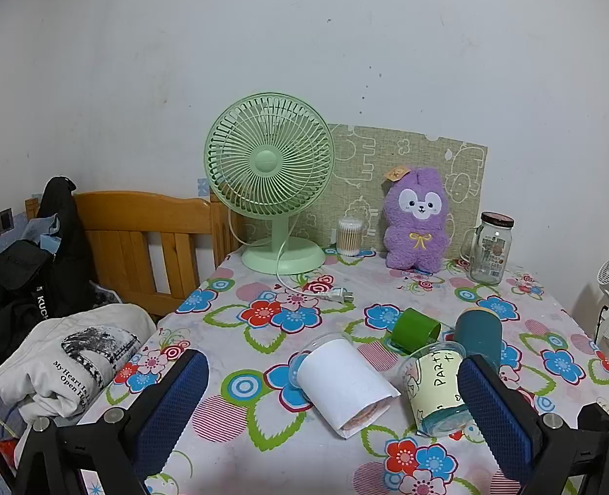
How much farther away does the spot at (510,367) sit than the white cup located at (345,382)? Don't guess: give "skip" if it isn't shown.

7.0 cm

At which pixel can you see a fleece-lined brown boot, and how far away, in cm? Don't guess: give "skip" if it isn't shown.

skip

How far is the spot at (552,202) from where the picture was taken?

57.9 cm

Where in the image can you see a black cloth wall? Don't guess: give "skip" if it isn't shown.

skip

